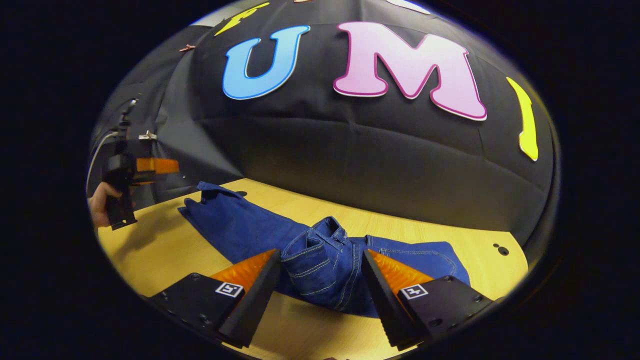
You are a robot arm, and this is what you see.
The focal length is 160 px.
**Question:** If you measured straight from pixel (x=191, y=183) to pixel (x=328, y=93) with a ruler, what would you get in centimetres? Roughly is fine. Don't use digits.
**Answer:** Eighty centimetres.

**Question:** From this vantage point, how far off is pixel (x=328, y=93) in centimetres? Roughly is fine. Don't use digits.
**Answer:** Thirty-two centimetres.

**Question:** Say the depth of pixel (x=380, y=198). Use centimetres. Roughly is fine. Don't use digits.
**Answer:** Forty-one centimetres.

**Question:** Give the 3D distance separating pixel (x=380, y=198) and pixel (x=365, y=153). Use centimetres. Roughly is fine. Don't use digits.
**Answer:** Fifteen centimetres.

